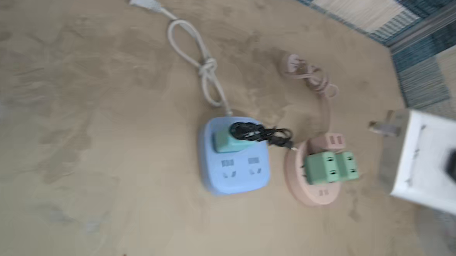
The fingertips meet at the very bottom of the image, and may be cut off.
left or right from the jaws to the teal plug near [227, 143]: left
forward reach from fingertips to the teal plug near [227, 143]: 19.6 cm
